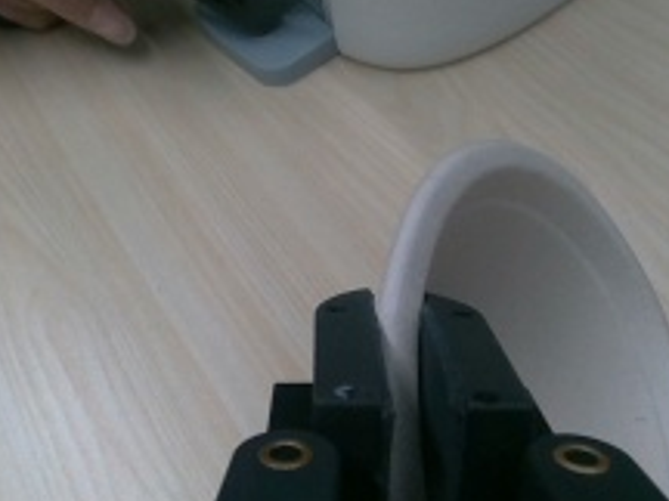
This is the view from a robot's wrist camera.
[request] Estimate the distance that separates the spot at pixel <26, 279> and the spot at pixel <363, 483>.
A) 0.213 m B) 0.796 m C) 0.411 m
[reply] A
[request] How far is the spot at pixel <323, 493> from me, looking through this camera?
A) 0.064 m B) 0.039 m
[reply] A
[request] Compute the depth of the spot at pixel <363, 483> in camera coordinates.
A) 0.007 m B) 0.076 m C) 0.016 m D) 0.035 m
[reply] B
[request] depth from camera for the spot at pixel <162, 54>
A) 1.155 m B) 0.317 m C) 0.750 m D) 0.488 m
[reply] B
